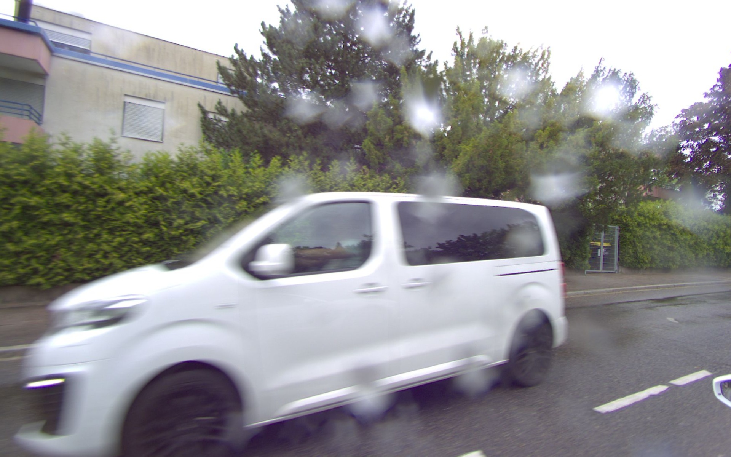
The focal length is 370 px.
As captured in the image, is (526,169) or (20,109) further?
(20,109)

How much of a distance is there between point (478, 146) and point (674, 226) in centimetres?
1490

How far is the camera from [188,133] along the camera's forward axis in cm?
1619

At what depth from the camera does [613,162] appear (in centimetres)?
1118

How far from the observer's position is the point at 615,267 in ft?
56.3

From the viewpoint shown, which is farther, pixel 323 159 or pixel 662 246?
pixel 662 246

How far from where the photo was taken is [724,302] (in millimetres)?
9116

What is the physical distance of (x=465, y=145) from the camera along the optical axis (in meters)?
9.63

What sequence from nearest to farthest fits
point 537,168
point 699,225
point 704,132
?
point 537,168, point 699,225, point 704,132

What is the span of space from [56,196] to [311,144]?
6.90 meters

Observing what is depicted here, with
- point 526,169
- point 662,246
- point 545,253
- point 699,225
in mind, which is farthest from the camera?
point 699,225

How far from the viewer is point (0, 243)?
22.5 ft

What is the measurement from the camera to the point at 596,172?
12.5m

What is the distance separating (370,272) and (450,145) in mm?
8491

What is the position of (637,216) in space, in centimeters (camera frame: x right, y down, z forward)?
(1242, -68, 1728)

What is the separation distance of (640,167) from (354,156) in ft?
30.7

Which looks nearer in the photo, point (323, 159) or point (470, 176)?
point (470, 176)

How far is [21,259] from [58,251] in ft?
1.85

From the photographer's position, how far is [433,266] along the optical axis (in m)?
3.31

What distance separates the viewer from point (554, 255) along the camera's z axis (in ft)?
13.8

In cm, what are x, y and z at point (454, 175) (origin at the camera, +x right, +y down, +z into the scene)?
(230, -142, 999)

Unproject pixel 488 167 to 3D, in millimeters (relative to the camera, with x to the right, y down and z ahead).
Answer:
(3424, -1734, 10679)

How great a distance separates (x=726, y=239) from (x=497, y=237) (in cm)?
2525
